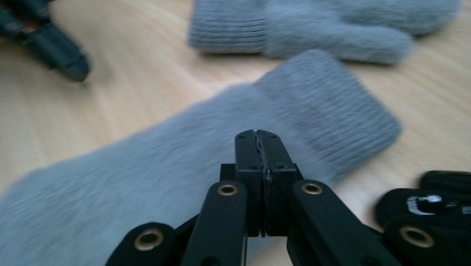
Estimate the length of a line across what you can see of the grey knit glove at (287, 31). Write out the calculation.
Actual size ≈ 20.1 cm
Endpoints: (190, 31), (432, 31)
Size in the image = 432 - 190 = 242 px
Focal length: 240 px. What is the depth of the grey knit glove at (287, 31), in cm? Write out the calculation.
Depth = focal length × actual size / size in the image = 240 × 20.1 / 242 = 19.9 cm
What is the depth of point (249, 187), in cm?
7.6
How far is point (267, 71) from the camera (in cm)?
20.0
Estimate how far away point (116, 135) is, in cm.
17.5
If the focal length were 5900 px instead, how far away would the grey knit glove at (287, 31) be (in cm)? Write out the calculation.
Depth = focal length × actual size / size in the image = 5900 × 20.1 / 242 = 490.0 cm
